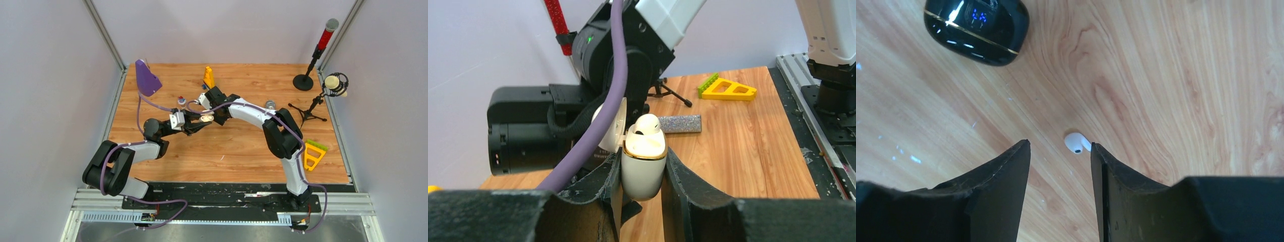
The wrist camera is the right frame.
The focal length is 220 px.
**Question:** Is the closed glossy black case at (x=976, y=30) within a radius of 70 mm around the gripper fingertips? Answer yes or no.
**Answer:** No

